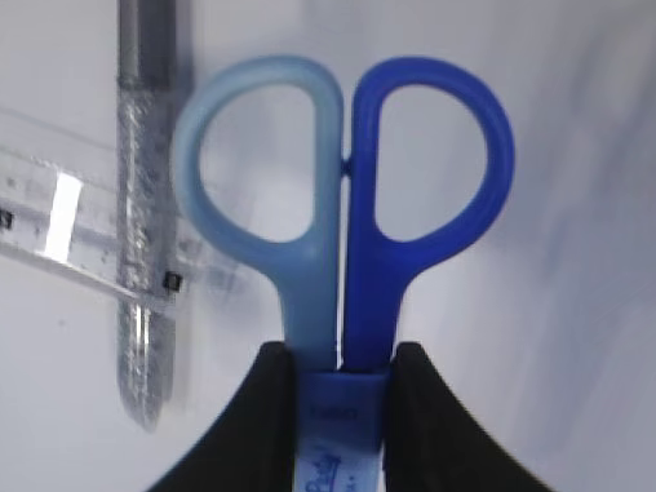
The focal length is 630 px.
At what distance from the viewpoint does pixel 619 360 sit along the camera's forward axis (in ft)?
0.596

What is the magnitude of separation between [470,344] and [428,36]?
0.289ft

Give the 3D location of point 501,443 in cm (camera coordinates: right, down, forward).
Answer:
(5.2, 5.9, 19.2)

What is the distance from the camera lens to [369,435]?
11.8 centimetres

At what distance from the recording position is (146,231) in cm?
18.0

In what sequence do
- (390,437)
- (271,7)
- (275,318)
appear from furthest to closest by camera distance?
1. (275,318)
2. (271,7)
3. (390,437)

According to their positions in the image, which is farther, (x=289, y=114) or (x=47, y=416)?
(x=47, y=416)

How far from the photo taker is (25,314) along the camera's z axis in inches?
8.06

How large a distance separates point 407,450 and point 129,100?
124 millimetres

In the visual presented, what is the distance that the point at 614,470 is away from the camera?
0.190m

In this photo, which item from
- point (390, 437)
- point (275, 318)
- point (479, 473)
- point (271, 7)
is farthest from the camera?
point (275, 318)

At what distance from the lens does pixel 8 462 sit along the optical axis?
8.59 inches

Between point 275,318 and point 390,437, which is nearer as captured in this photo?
point 390,437

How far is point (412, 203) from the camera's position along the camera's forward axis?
0.179 meters

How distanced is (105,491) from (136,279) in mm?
81

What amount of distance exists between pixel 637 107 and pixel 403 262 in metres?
0.098

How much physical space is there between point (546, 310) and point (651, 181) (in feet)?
0.147

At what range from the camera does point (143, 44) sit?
168 mm

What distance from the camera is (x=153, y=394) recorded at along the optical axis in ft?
0.640

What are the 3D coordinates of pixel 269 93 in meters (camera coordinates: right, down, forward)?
(-0.016, -0.043, 0.177)

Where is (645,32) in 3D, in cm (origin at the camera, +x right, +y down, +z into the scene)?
(8.1, -5.4, 16.0)

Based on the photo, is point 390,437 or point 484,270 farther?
point 484,270

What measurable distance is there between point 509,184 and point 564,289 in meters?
0.088
